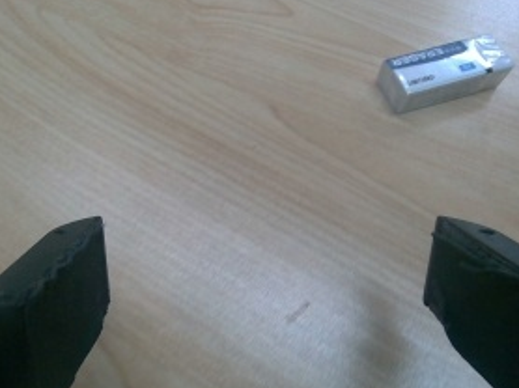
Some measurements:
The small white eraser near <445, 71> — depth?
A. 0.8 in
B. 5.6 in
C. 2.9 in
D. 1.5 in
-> B
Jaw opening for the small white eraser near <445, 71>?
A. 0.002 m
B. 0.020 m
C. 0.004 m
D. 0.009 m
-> B
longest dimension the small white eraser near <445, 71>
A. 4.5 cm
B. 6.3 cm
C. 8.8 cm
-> A
